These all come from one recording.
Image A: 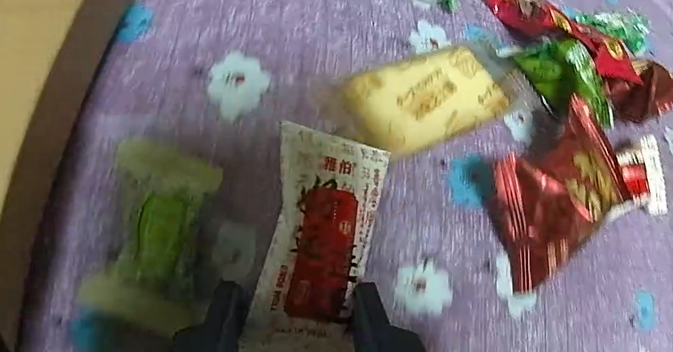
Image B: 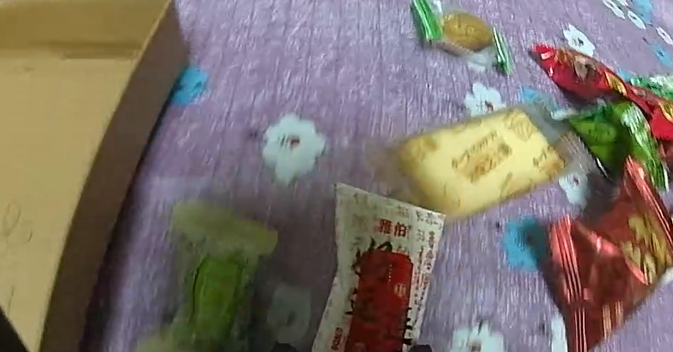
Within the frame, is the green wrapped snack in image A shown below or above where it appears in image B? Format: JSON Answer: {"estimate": "above"}
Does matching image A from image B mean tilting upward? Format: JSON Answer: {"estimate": "no"}
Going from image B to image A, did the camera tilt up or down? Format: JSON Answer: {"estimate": "down"}
